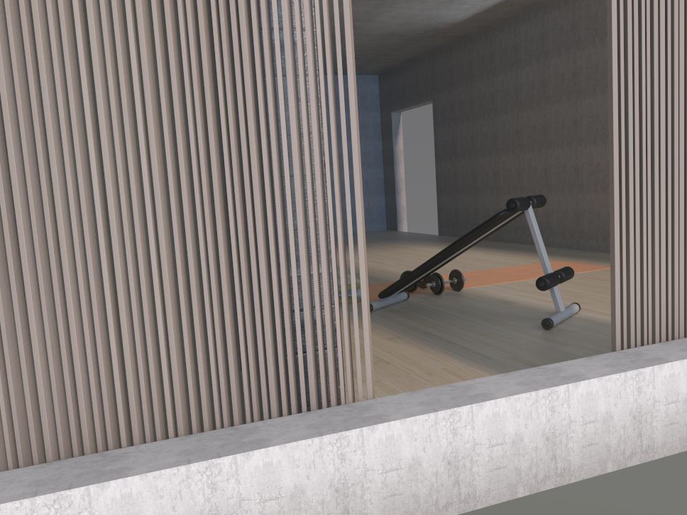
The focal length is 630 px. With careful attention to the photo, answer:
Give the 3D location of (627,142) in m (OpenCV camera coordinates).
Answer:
(0.97, -0.39, 2.16)

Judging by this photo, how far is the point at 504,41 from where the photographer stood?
7.78 m

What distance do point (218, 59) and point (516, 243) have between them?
6813 mm

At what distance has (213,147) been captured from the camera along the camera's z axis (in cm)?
164

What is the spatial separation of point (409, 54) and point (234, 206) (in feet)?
27.9

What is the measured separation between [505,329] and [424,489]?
2.05 m

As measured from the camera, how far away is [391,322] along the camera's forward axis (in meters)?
4.00

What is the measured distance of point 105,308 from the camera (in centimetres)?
161

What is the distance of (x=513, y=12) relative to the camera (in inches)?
293

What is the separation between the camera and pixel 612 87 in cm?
211

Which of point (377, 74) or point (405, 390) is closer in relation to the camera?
point (405, 390)

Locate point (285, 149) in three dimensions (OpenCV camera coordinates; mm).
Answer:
(-157, -294, 1712)

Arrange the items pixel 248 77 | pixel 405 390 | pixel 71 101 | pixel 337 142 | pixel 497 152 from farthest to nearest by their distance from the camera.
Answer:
pixel 497 152, pixel 405 390, pixel 337 142, pixel 248 77, pixel 71 101

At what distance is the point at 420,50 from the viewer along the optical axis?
932 centimetres

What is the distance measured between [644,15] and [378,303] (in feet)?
8.67

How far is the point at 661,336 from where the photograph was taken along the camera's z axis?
228 cm

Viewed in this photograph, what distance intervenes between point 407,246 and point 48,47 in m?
7.13

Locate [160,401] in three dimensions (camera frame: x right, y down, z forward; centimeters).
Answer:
(-49, 38, 166)

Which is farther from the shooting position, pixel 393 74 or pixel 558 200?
pixel 393 74

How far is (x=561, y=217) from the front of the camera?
282 inches

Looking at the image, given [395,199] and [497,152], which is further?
[395,199]

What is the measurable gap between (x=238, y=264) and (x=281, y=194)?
230 millimetres

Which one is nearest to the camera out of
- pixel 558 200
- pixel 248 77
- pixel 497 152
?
pixel 248 77
